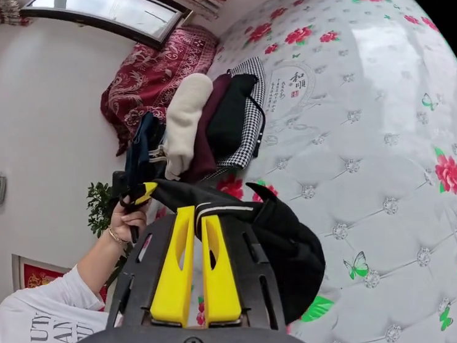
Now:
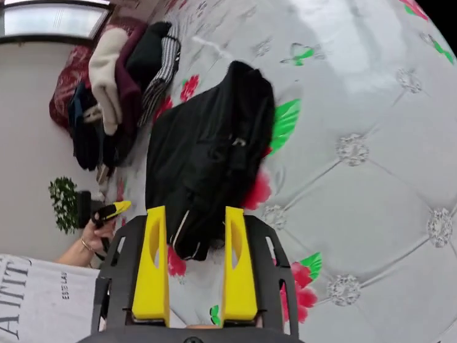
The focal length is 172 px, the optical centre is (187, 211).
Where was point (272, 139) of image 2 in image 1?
[304, 312]
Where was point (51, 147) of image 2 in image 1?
[95, 141]
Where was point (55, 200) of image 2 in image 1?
[92, 199]
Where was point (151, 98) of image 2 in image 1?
[222, 169]
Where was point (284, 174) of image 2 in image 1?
[298, 333]
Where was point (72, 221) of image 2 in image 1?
[105, 225]
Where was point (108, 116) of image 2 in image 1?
[175, 170]
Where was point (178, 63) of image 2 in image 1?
[259, 147]
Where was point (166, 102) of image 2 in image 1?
[236, 184]
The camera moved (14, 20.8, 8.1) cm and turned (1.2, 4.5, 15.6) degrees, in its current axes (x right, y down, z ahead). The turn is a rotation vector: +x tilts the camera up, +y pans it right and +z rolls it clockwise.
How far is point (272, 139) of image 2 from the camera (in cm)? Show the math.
Same point in image 1: (304, 312)
Lens distortion: too large to triangulate
Estimated depth ~ 17.3 cm
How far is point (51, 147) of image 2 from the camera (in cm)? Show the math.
Same point in image 1: (95, 141)
Lens distortion: too large to triangulate
Estimated depth ~ 108.5 cm
